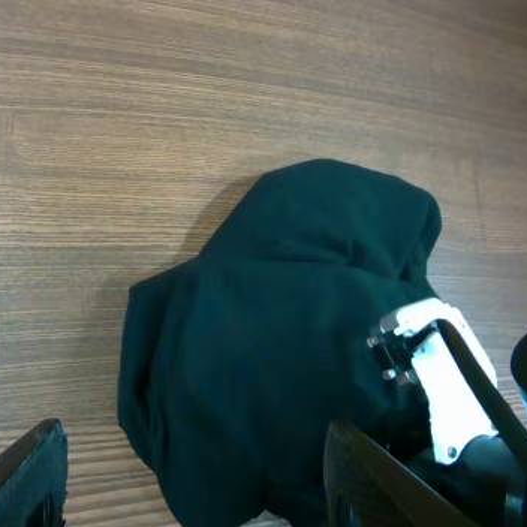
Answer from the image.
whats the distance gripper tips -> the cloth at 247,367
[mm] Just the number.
221
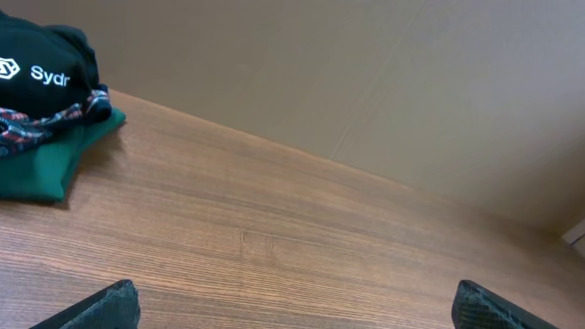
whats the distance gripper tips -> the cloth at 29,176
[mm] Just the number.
309
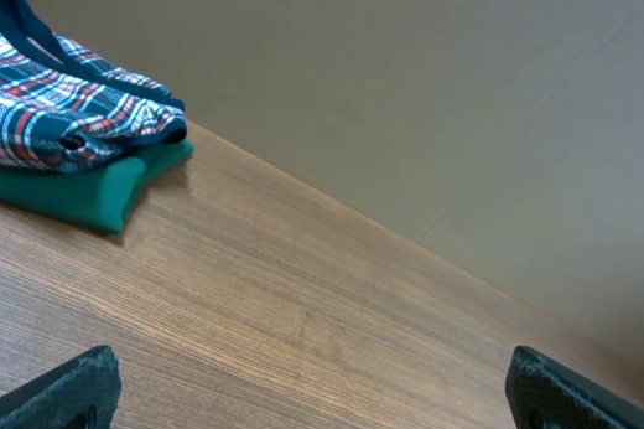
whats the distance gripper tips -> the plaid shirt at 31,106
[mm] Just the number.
310
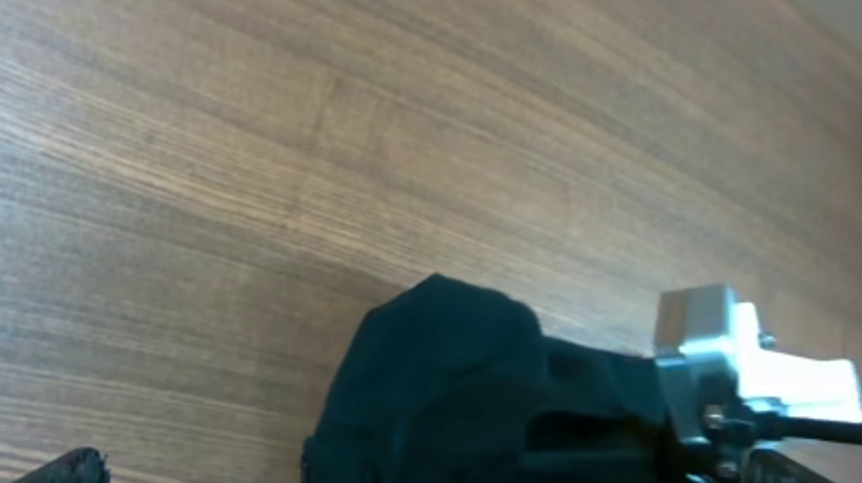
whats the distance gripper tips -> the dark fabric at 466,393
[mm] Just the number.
228
